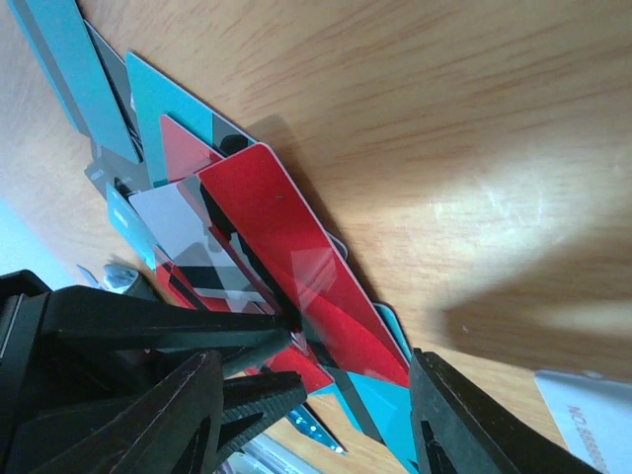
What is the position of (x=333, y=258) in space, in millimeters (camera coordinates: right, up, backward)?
(5, -6, -102)

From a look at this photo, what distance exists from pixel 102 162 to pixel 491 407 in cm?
18.0

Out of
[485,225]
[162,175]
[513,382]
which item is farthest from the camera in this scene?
[162,175]

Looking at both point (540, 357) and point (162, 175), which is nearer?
point (540, 357)

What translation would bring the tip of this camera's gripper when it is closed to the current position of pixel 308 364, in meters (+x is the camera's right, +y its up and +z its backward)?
(-0.002, -0.019, -0.061)

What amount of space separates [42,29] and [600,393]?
0.189 metres

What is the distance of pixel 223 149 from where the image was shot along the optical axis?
0.105 metres

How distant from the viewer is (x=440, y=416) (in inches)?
3.03

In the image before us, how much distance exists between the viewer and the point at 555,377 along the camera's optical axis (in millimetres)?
79

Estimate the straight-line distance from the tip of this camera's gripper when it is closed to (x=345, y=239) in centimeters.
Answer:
3.3

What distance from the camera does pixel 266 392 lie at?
12.1cm

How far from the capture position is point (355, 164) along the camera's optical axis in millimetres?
80

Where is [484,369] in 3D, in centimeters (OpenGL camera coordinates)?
(4.2, -3.3, -9.4)

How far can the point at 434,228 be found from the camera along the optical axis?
77 millimetres

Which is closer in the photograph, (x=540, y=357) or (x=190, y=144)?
(x=540, y=357)

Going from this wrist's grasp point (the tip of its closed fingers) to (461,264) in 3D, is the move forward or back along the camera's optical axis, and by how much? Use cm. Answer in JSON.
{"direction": "back", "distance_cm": 1.7}

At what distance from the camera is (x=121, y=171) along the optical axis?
16.6cm

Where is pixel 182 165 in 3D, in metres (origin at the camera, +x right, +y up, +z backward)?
(-0.042, 0.022, -0.125)

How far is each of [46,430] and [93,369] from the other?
0.039m

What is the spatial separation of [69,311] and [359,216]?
101mm

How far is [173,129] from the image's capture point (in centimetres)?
11.5

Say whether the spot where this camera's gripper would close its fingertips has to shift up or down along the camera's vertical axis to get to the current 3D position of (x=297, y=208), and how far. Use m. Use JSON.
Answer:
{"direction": "up", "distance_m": 0.040}

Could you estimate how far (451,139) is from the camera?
6.3 centimetres

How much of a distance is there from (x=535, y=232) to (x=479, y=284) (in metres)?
0.018

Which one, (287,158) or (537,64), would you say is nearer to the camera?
(537,64)

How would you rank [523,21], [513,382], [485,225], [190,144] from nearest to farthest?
[523,21] < [485,225] < [513,382] < [190,144]
